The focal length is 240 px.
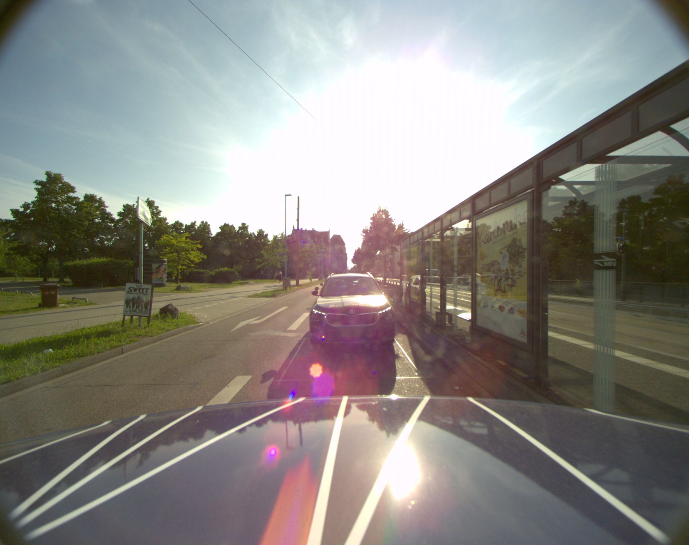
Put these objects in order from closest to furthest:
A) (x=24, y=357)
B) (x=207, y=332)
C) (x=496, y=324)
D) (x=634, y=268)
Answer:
(x=496, y=324) → (x=24, y=357) → (x=207, y=332) → (x=634, y=268)

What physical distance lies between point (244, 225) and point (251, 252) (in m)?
7.47

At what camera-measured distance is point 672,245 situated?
1770cm

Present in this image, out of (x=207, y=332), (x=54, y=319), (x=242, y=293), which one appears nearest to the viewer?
(x=207, y=332)

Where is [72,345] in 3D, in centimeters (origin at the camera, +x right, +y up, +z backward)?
(-581, -150, -515)

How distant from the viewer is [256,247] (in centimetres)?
5815

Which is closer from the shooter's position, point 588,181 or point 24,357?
point 588,181

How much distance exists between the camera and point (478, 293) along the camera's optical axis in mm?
3800

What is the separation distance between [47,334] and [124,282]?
2242cm

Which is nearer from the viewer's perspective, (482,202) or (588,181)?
(588,181)

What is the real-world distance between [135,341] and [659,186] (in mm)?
9742

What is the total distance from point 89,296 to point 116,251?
2761 cm

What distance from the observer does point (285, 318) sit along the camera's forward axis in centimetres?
918

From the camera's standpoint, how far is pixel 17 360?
434 centimetres

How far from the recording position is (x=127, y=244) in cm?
3617

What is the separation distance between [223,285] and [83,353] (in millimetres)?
24613

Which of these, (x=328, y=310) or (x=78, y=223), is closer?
(x=328, y=310)

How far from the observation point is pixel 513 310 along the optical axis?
119 inches

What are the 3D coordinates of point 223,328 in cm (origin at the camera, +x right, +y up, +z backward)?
(-395, -171, -782)

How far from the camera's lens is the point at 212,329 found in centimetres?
763

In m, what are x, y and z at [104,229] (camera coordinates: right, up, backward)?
(-33.87, 6.42, -33.95)

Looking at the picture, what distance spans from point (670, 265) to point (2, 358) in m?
35.2

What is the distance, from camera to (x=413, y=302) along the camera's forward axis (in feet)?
24.7
